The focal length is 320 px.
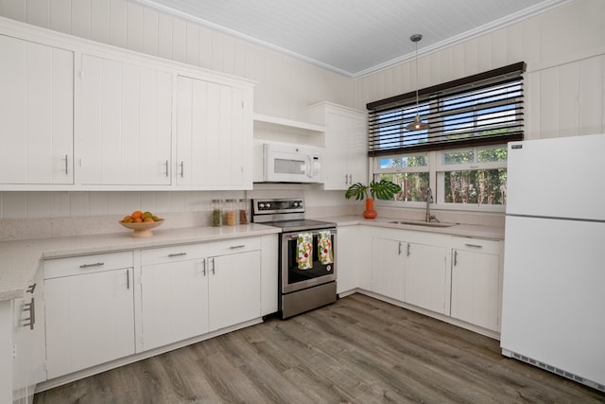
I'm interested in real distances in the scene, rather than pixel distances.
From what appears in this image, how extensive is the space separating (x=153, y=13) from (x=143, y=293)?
7.91 ft

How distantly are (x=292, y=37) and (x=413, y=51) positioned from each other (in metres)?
1.45

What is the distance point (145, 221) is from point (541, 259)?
9.44ft

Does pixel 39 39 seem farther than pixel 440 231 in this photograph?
No

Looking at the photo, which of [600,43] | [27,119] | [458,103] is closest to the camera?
[27,119]

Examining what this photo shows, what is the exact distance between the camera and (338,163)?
4.03 metres

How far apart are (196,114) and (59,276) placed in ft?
5.15

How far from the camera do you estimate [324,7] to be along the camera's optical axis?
9.32 ft

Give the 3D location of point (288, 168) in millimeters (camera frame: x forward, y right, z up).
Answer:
(3494, -150, 361)

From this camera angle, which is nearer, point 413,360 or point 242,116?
point 413,360

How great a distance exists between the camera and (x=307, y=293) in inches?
128

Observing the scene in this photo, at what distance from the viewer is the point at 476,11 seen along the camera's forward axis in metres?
2.94

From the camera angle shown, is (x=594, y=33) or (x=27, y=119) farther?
(x=594, y=33)

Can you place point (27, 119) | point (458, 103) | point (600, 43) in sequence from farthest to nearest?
1. point (458, 103)
2. point (600, 43)
3. point (27, 119)

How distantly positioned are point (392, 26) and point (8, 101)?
10.4 feet

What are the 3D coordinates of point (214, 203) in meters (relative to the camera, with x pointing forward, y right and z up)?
(3.22, -0.89, -0.02)

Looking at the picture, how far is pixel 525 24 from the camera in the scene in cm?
299

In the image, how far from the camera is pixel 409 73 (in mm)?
3936

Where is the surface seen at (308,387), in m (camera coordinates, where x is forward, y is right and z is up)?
(2.08, 0.04, -1.20)

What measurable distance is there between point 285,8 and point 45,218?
2613 millimetres

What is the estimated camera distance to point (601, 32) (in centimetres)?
259

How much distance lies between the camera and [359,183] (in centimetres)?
428

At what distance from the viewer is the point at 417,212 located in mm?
3916
